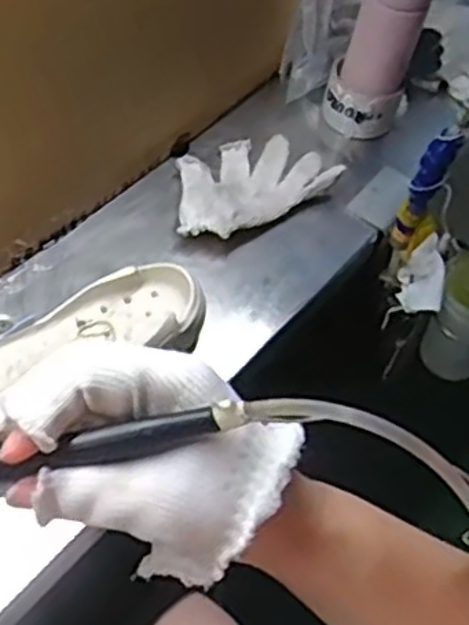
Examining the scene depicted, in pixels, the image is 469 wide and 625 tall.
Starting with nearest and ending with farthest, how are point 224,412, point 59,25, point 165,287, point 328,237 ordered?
point 224,412, point 59,25, point 165,287, point 328,237

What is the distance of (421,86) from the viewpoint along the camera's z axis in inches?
38.63

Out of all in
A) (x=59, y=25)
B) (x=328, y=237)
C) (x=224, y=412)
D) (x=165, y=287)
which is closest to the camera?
(x=224, y=412)

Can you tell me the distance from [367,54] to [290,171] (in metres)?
0.147

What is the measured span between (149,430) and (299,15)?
2.069ft

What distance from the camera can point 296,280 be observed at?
2.504ft

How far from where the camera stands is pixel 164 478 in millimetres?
317

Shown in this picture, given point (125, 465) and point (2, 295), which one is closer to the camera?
point (125, 465)

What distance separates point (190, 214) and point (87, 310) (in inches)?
5.77

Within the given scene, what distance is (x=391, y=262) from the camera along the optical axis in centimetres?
85.5

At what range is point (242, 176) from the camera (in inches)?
32.87

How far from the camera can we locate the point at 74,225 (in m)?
0.773

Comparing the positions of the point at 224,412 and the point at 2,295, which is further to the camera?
the point at 2,295

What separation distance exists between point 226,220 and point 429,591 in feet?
1.510

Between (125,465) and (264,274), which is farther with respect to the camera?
(264,274)

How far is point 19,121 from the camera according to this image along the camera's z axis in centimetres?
68.1

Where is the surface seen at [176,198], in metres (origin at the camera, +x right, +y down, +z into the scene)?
(-0.056, -0.111, 0.788)

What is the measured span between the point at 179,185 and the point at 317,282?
0.555ft

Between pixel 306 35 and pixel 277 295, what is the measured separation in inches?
11.93

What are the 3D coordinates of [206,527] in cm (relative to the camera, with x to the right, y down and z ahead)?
(-1.1, 8.0, 31.8)

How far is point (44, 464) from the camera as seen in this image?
0.316 meters

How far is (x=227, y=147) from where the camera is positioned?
85.8cm

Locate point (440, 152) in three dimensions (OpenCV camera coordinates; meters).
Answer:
(0.182, -0.141, 0.715)
